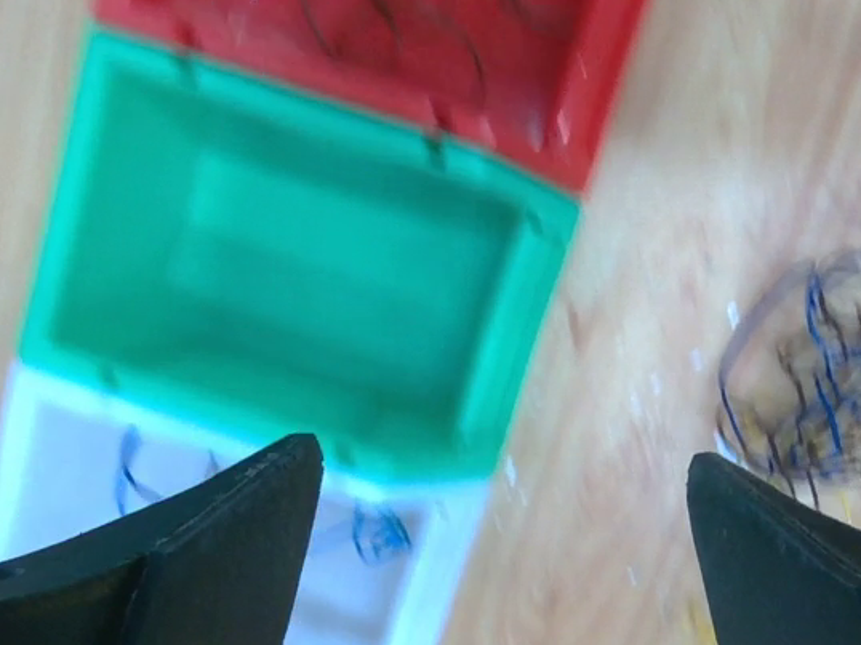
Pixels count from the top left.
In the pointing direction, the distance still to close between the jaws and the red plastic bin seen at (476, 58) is 0.213 metres.
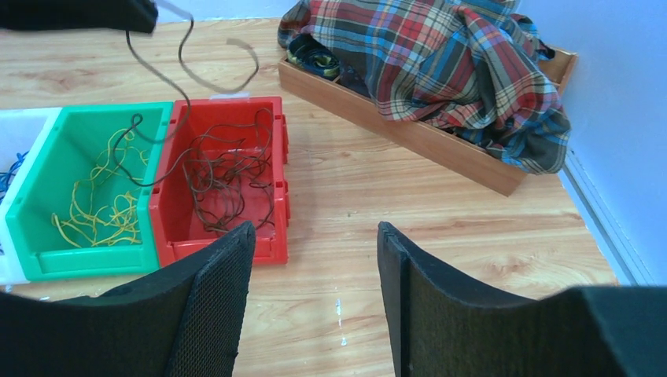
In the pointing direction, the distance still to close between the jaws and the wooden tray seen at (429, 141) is 0.227 metres.
